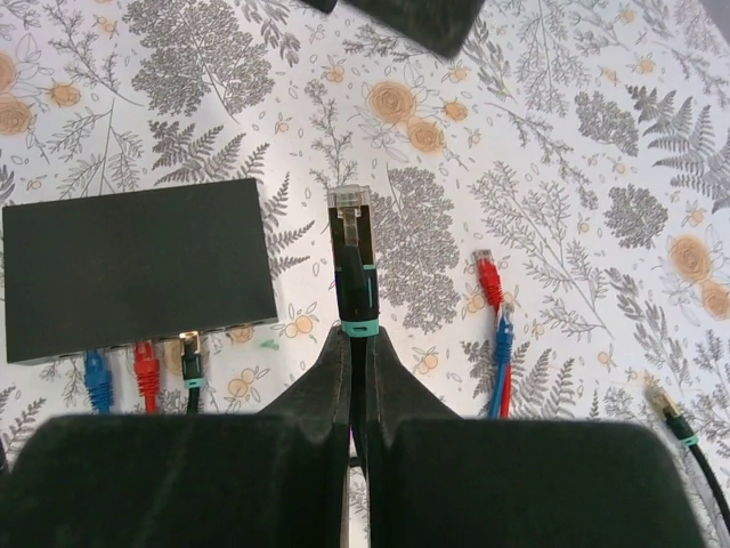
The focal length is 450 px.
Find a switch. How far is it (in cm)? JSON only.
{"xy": [137, 266], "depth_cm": 28.4}
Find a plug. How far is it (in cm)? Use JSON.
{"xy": [349, 211], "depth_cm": 12.3}
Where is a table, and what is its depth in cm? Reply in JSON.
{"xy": [548, 137], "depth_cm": 38.8}
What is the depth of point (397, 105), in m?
0.372
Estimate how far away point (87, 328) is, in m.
0.270
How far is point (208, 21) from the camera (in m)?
0.364
